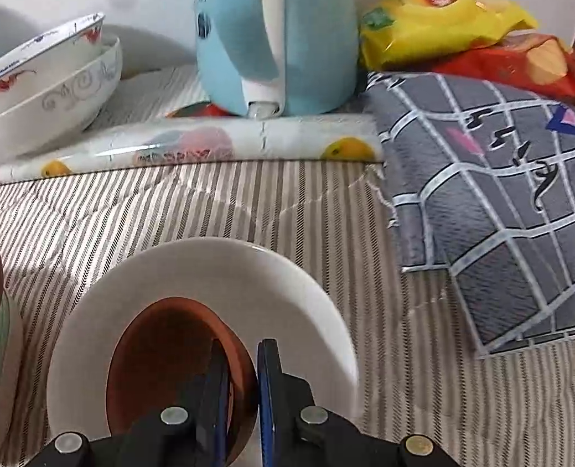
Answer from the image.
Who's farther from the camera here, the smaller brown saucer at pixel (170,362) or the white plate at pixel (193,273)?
The white plate
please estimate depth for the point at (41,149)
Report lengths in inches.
Approx. 10.1 inches
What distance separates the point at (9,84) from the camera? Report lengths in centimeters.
Approx. 19.9 centimeters
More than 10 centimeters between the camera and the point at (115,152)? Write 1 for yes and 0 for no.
1
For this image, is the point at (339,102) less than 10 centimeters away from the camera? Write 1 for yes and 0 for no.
0
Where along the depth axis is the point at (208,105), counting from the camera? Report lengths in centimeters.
Approx. 30.8 centimeters
